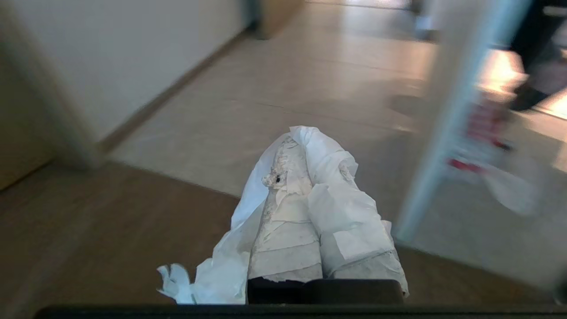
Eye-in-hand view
### When you look at this picture and think about how far things are from the camera, which would you say is nearer, the spot at (179, 136) or the spot at (98, 193)?
spot at (98, 193)

### Estimate the distance from the camera to the spot at (542, 133). (in m) Just the number.
1.32

### Determine the distance from the spot at (109, 133) to the spot at (207, 198). (in m) Just the number.
0.60

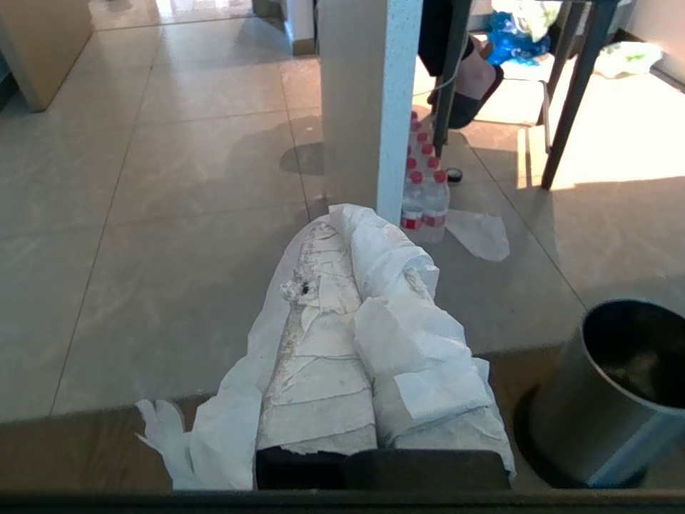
### When you look at this picture and think about how far things are from the camera, which would you say is nearer, the spot at (117, 413) or the spot at (26, 223)?
spot at (117, 413)

### Estimate the distance from the camera to the spot at (68, 256). (in m) Just the number.
1.23

### Determine the distance from the spot at (96, 47) to the spot at (68, 256). (in m) Just the number.
1.69

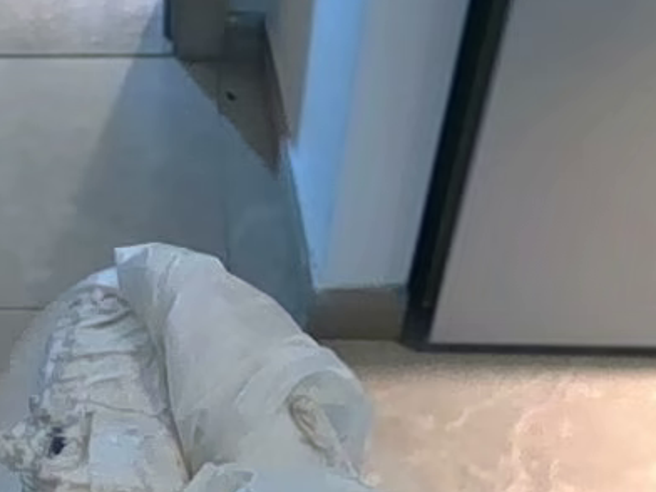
### When you look at this picture and think about how far things are from the camera, which would you say is nearer, the spot at (49, 275) or the spot at (59, 158)?
spot at (49, 275)

### Estimate the distance from the camera to the spot at (593, 395). (in m) Just the number.
1.26

### Determine the distance from the spot at (487, 221) to the spot at (338, 39). (in m) Just the number.
0.24

